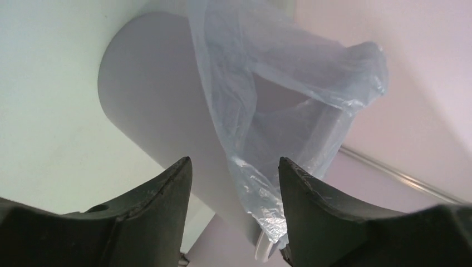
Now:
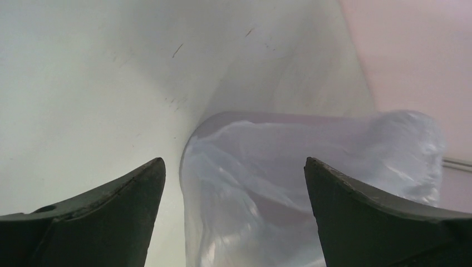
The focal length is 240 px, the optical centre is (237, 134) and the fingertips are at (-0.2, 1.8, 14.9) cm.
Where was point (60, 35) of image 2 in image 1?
out of view
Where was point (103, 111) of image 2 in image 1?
out of view
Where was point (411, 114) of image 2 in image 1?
[379, 48]
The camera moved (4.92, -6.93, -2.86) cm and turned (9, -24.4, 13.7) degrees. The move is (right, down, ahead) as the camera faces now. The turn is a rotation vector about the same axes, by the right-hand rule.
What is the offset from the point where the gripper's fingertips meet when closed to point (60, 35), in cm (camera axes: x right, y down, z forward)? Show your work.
Match in image 1: out of view, so can't triangulate
Depth ~ 24.9 cm
Right of the camera ~ -18.5 cm
Down from the camera ~ -10.4 cm
From the fingertips = (right, down, depth) - fingertips = (-18.5, -10.4, 24.9) - (-0.2, 1.8, 14.9) = (-18.3, -12.2, 10.0) cm
If I closed now, would that point be between the fingertips? no
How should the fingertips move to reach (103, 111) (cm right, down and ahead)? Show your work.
Match in image 1: out of view, so can't triangulate
Depth ~ 28.7 cm
Right of the camera = (x - centre x) * depth / focal length = (103 - 237) * 28.7 / 240 = -16.0 cm
Down from the camera = (y - centre y) * depth / focal length = (111 - 134) * 28.7 / 240 = -2.8 cm
From the fingertips = (right, down, depth) - fingertips = (-16.0, -2.8, 28.7) - (-0.2, 1.8, 14.9) = (-15.8, -4.6, 13.8) cm
If I closed now, would that point be between the fingertips? no
